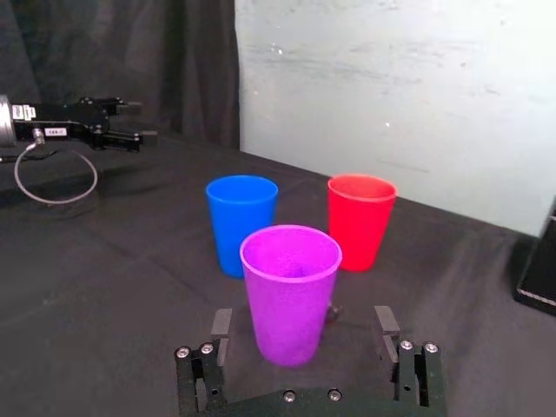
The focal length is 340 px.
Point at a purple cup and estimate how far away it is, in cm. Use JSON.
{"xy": [291, 293], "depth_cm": 19.1}
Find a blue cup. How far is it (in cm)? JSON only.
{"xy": [241, 222], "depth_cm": 28.7}
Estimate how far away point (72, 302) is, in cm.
28.0
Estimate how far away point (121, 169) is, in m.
0.57
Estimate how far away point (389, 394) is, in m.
0.22
